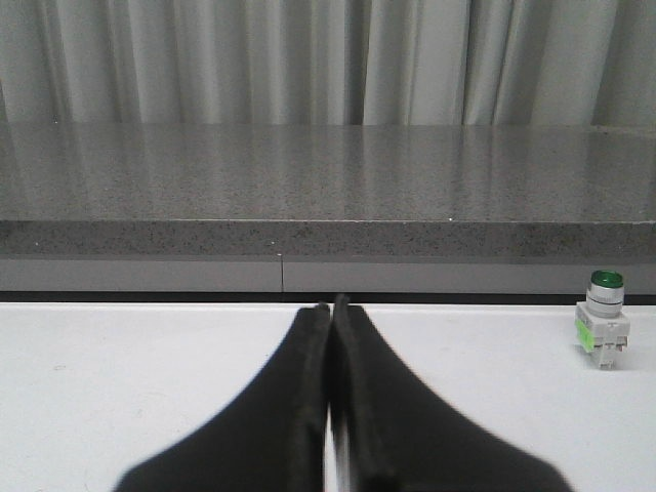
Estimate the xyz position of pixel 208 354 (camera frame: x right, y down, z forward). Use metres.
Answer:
(-0.110, 0.119, 0.460)

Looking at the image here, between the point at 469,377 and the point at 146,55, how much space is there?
94.8 cm

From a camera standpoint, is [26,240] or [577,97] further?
[577,97]

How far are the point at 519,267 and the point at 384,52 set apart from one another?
2.192ft

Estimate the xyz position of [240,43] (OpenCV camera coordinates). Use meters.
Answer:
(-0.190, -0.386, 1.086)

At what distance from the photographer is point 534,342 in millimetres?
476

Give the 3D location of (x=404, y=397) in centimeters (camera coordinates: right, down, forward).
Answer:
(1.2, 2.7, 7.9)

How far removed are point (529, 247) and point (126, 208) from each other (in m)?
0.430

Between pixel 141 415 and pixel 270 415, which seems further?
pixel 141 415

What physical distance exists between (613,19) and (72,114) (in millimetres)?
1170

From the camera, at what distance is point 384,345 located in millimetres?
99

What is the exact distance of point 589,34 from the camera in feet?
3.516

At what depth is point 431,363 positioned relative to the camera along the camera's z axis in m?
0.447

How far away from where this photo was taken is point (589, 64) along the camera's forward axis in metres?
1.089

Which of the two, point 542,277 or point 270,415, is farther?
point 542,277

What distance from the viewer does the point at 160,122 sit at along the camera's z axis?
1129mm

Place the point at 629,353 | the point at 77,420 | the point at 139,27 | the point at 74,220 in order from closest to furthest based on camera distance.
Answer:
the point at 77,420
the point at 629,353
the point at 74,220
the point at 139,27

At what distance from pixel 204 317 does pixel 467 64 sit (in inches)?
32.48

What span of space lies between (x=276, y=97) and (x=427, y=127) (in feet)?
1.102

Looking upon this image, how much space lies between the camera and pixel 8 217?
1.722 ft

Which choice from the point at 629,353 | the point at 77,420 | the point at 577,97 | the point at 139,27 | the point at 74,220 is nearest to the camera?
the point at 77,420

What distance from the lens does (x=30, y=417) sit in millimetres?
383

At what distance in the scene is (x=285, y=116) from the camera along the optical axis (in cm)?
111.8
